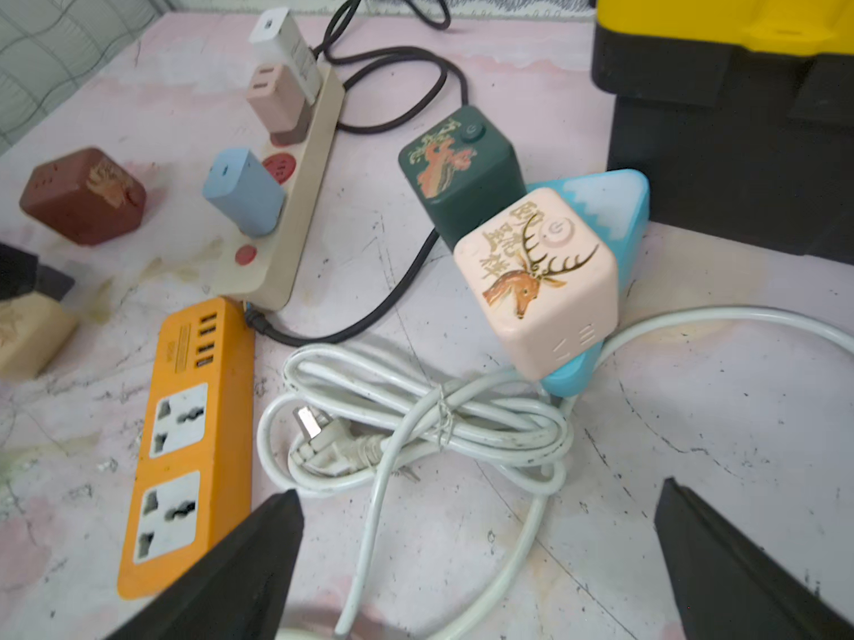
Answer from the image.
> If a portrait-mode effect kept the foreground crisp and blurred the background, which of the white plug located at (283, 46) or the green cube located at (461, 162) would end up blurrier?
The white plug
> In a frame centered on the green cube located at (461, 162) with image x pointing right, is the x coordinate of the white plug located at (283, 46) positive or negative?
Negative
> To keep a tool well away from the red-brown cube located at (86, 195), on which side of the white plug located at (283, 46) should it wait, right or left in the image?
Right
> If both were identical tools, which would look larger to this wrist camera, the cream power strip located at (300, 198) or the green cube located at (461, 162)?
The green cube
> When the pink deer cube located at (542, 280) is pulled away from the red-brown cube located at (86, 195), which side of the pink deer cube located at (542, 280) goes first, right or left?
Right
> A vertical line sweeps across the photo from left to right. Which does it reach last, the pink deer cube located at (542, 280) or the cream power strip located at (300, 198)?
The pink deer cube
